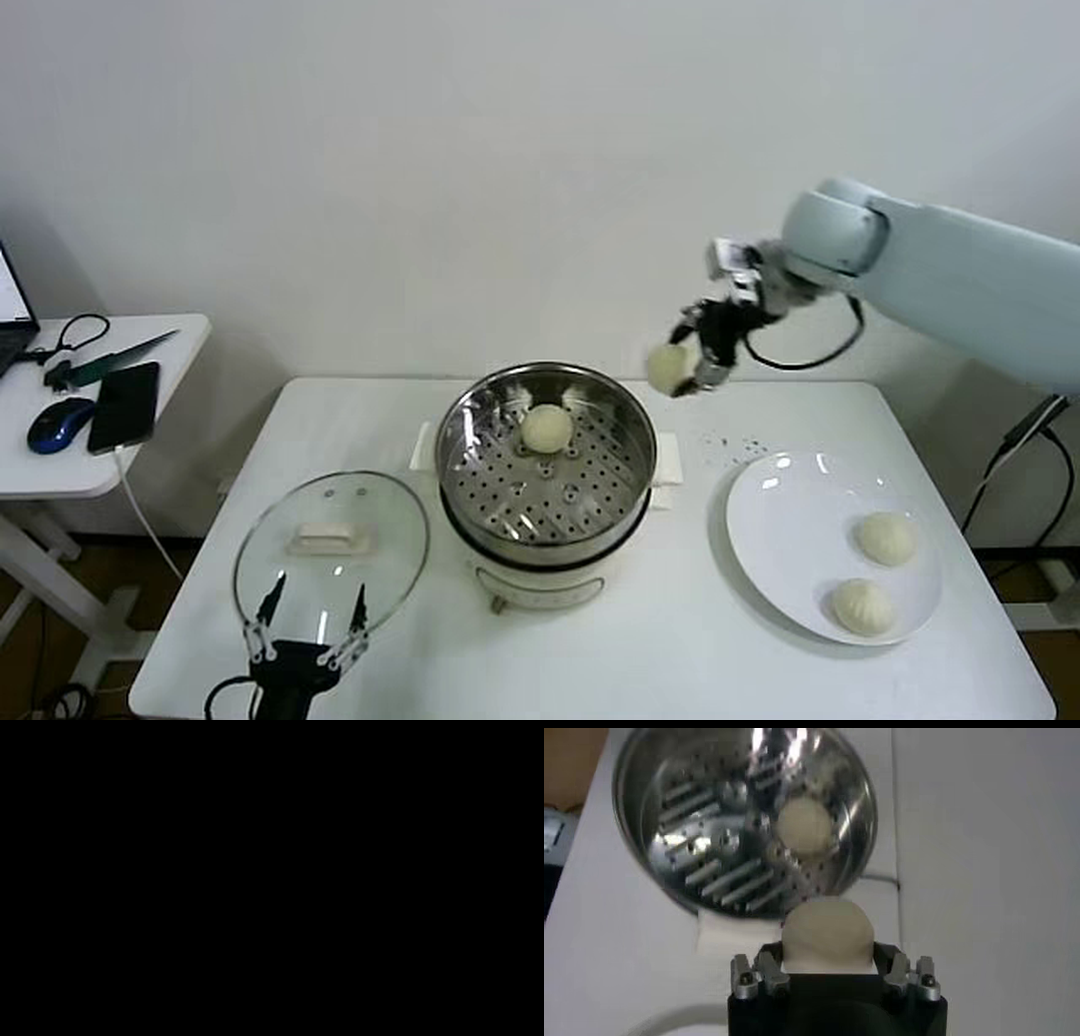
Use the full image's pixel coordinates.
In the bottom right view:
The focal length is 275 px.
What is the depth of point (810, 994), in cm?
14.8
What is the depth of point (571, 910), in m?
0.42
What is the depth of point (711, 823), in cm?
36.9
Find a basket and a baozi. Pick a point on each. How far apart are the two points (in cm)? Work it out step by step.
Basket: at (704, 804), depth ≈ 37.1 cm
Baozi: at (804, 825), depth ≈ 36.4 cm
Offset in the image plane ≈ 14.0 cm
Depth offset = 37.1 - 36.4 = 0.7 cm
Distance = √(offset in the image plane² + depth offset²) = √(14.0² + 0.7²) = 14.0 cm
